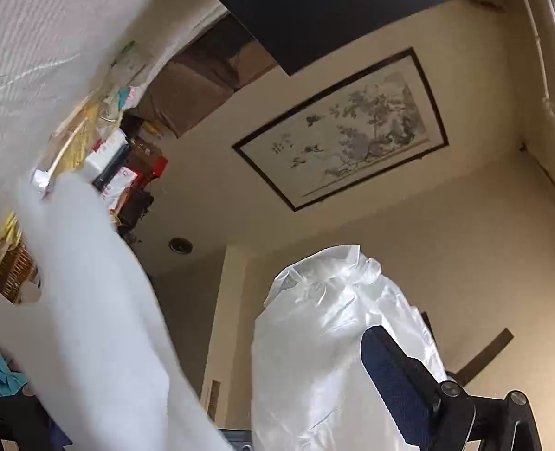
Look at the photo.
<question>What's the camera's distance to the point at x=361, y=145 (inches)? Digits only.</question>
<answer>90.6</answer>
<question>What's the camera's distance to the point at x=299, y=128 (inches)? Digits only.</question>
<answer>86.4</answer>
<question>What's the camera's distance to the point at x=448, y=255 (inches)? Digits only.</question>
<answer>85.5</answer>
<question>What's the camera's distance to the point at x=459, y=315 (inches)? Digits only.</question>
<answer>73.4</answer>
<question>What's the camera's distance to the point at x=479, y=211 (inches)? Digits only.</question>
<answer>85.2</answer>
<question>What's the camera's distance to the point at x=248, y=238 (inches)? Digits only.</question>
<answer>130.2</answer>
